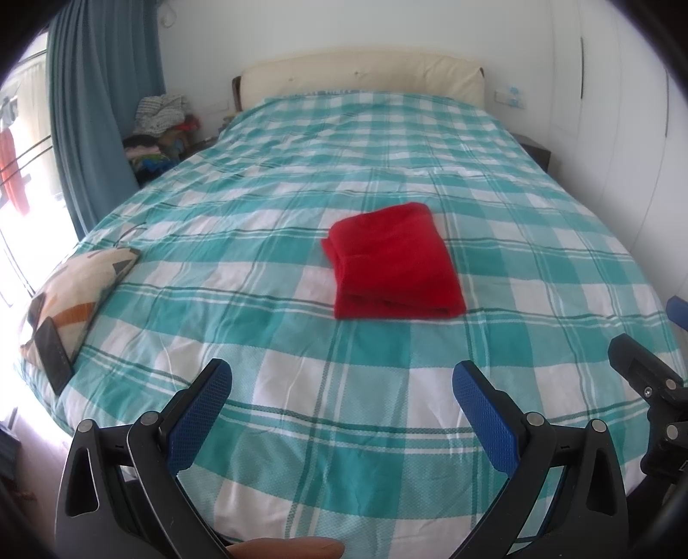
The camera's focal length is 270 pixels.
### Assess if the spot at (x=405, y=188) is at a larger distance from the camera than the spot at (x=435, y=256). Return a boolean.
true

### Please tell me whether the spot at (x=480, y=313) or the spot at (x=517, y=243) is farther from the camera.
the spot at (x=517, y=243)

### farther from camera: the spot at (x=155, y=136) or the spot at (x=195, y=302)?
the spot at (x=155, y=136)

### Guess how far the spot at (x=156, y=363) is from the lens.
304mm

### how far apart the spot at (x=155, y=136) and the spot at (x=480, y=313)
2271mm

